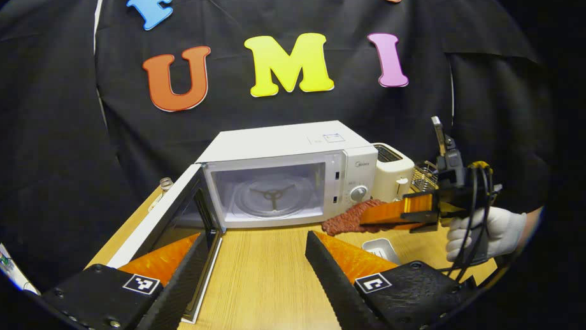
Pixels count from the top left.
Distance to the point at (252, 200) exceeds distance to the point at (297, 246) by how much? (in centimetres) Return JSON.

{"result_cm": 12.0}

How far is it from the wooden table at pixel (262, 272) over to the point at (252, 200)? (in centimetres) Return JSON.

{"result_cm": 25.3}

In this picture, how far from the camera is the point at (142, 152)? (in centimetres) Return JSON.

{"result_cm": 72.3}

Can you tell if the wooden table at pixel (262, 272) is more than 53 cm away from the camera? Return JSON.

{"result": false}

How much extra distance from the camera does the point at (123, 190) have compared with the point at (199, 228)? (in centimetres) Return JSON.

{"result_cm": 30.9}

How far does the camera sit from the point at (329, 138)? (in centimetres) Return JSON.

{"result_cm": 48.7}

need distance the point at (123, 190) to the point at (329, 138)
(in centimetres) Return JSON.

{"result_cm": 91.9}

